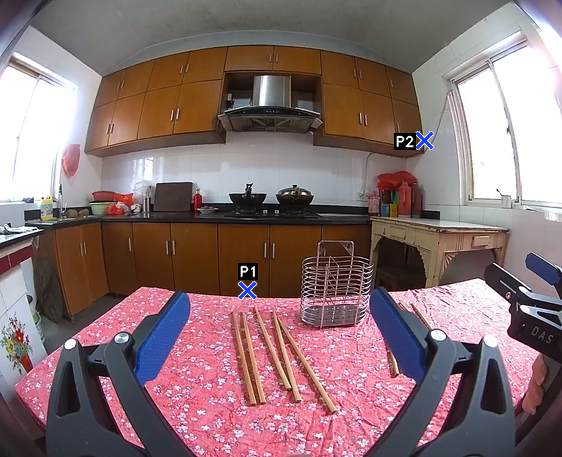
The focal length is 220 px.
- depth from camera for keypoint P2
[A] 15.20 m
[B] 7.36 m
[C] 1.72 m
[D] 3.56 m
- C
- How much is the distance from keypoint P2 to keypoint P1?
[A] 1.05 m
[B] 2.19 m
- B
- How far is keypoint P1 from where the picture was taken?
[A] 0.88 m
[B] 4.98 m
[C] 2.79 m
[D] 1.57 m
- D
